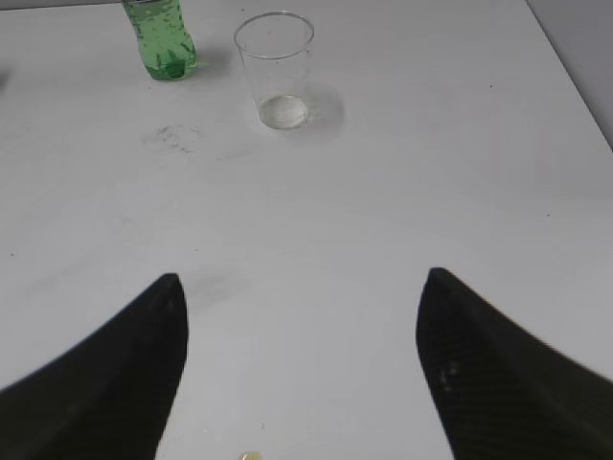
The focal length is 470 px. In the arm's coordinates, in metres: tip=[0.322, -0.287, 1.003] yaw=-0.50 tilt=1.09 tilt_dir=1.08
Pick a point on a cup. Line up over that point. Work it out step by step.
Cup: pixel (273, 40)
Going straight down, the gripper lands: below the image
Error right in the image: about -0.026 m
Error up in the image: about 0.364 m
Image right, in the arm's axes = (cos(yaw), sin(yaw)) = (cos(-0.50), sin(-0.50)) = (0.878, -0.479)
Image up, in the arm's axes = (-sin(yaw), cos(yaw)) = (0.479, 0.878)
Move = error right * image right + error up * image up = -0.026 * (0.878, -0.479) + 0.364 * (0.479, 0.878) = (0.152, 0.332) m
Target = tip + move = (0.322, -0.287) + (0.152, 0.332) = (0.474, 0.045) m
Length of the move = sqrt(0.152^2 + 0.332^2) = 0.365 m
Lined up to begin with (within 0.02 m)? 0.365 >= 0.02, so no
